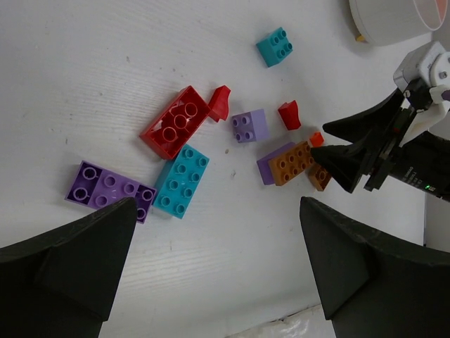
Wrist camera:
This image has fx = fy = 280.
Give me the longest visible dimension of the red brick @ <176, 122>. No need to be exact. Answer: It's 7 cm long.
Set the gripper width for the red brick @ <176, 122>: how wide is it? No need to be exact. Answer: 3 cm wide.
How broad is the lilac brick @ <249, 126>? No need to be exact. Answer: Maybe 4 cm.
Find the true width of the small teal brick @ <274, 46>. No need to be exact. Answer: That'd be about 4 cm.
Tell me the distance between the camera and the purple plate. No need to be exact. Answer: 22 cm or so.
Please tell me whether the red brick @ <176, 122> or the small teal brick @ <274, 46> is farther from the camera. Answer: The small teal brick, I'd say.
